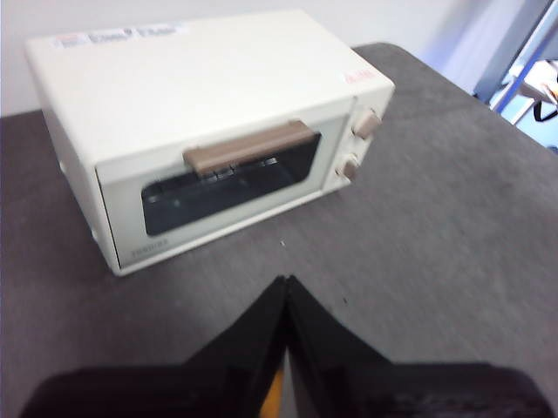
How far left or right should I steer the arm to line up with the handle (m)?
For the handle: 0.022 m to the left.
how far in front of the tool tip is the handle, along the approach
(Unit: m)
Around 0.281 m forward.
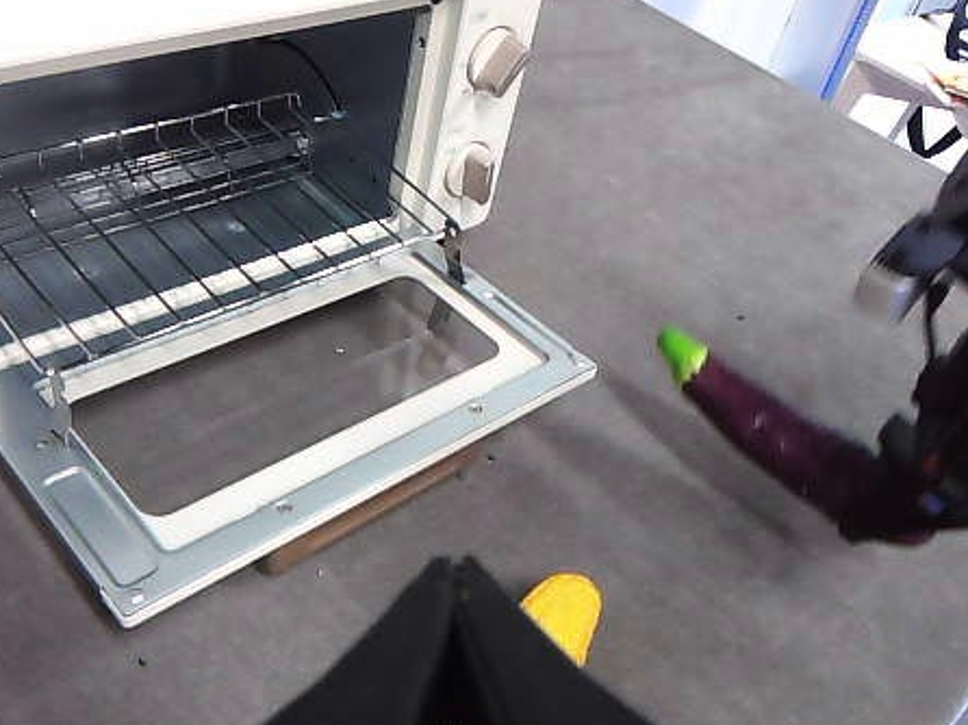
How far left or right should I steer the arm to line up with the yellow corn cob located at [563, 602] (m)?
For the yellow corn cob located at [563, 602]: 0.049 m to the right.
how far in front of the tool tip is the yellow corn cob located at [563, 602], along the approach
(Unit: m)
Around 0.280 m forward.
